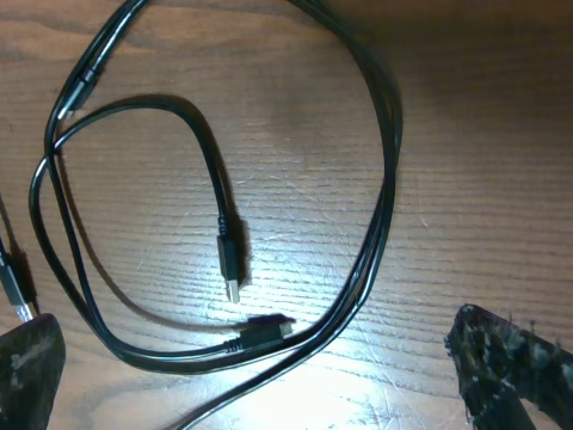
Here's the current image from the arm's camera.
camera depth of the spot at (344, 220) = 0.19 m
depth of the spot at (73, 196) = 0.21 m
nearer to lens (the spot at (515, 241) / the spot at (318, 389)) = The spot at (515, 241)
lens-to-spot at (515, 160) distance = 0.17 m
